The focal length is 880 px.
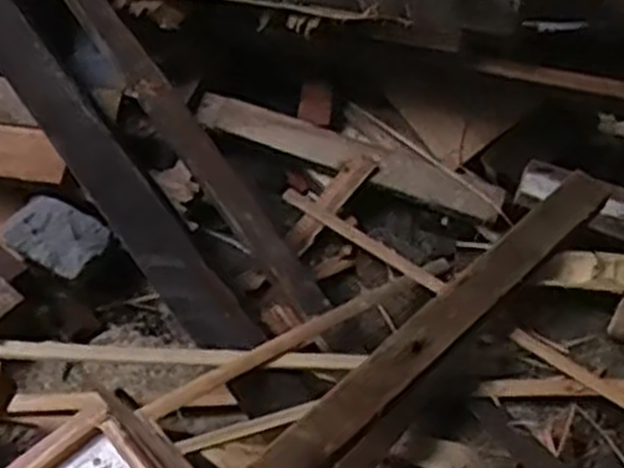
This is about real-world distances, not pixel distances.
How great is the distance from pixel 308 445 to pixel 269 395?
11.66 inches

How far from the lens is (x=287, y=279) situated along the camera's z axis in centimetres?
89.4

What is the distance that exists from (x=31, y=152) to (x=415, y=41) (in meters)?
0.436

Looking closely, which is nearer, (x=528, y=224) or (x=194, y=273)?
(x=528, y=224)

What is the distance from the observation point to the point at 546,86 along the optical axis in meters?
0.909

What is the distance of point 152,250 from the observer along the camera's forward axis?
873 millimetres

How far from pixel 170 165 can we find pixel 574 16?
493 mm

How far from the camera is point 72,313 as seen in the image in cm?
96.4

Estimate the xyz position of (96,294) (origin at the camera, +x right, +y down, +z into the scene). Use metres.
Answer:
(-0.240, 0.068, 0.979)

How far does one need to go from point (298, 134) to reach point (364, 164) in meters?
0.090

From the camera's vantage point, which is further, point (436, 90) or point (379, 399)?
point (436, 90)

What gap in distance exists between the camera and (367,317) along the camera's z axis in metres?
0.941

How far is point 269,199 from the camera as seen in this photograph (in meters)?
1.044

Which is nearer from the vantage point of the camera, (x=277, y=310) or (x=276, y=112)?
(x=277, y=310)

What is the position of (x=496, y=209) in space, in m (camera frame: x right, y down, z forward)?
(0.200, -0.027, 0.947)

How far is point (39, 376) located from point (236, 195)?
27.7 cm

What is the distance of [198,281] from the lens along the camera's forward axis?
85.3cm

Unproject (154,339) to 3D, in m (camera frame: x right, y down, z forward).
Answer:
(-0.168, 0.113, 0.941)

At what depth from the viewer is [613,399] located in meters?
0.865

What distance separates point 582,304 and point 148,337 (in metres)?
0.466

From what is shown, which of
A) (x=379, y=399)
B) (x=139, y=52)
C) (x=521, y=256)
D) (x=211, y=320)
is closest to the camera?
(x=379, y=399)

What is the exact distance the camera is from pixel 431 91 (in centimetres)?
99.0

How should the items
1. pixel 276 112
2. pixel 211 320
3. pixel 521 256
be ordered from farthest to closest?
pixel 276 112 > pixel 211 320 > pixel 521 256
